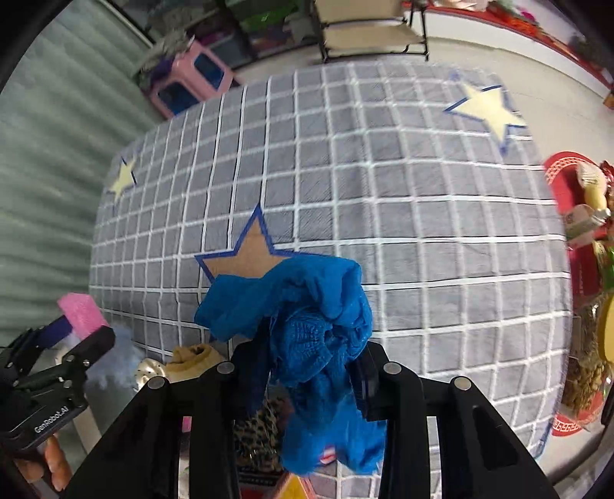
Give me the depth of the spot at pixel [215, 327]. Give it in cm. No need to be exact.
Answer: ~11 centimeters
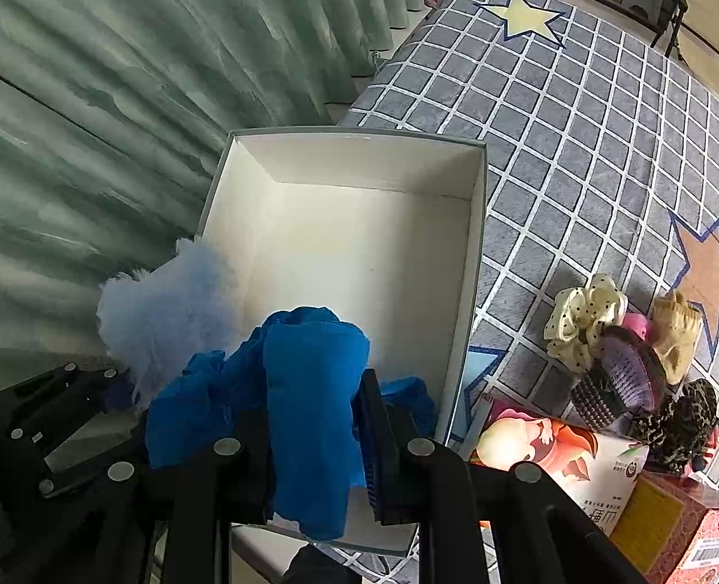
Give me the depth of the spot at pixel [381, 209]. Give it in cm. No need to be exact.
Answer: ~31 centimeters
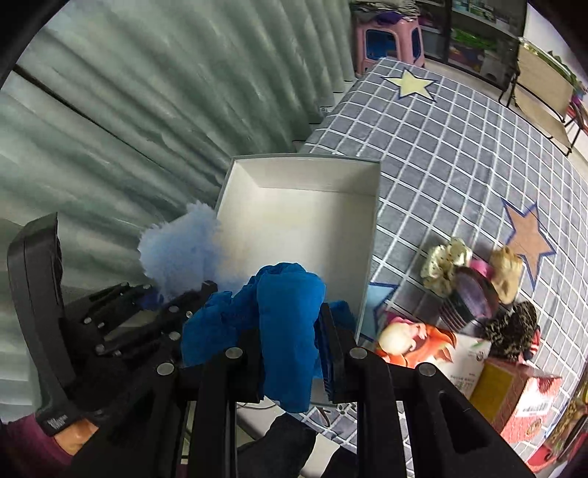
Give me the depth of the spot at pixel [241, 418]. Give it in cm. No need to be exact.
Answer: ~81 centimeters
